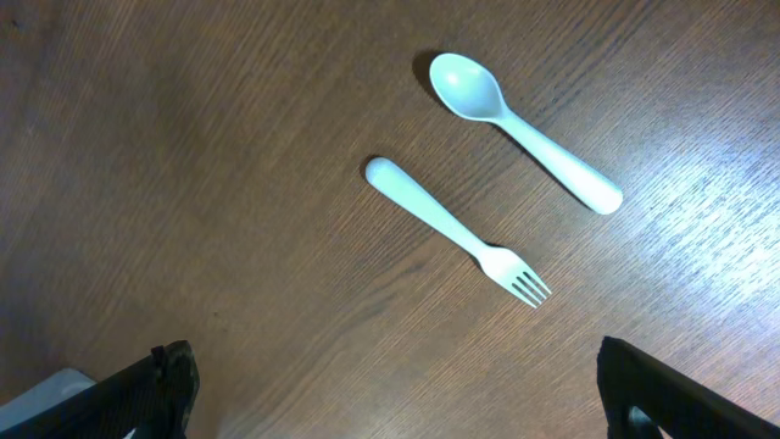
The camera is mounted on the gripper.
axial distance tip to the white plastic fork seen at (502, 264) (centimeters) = 18.0
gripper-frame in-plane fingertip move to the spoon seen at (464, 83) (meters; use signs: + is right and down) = (+0.050, -0.044)
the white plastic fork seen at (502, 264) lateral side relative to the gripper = right
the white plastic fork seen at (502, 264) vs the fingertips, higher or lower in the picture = higher
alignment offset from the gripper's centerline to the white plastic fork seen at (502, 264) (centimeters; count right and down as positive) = (+8.5, +8.1)
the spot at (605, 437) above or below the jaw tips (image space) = below
